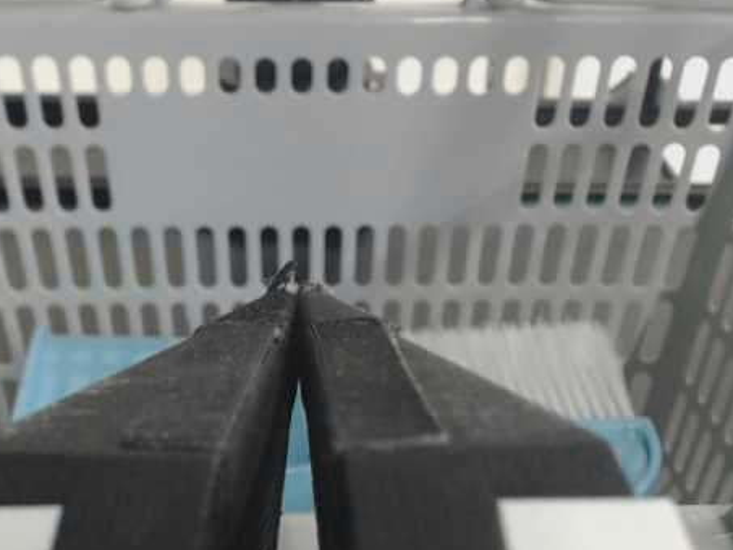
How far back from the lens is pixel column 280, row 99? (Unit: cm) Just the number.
47.1

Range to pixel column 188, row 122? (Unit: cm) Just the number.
47.4

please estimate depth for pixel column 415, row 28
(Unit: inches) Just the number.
17.4

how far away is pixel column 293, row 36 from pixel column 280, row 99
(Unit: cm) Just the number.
3.6

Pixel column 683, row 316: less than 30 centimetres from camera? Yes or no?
No.

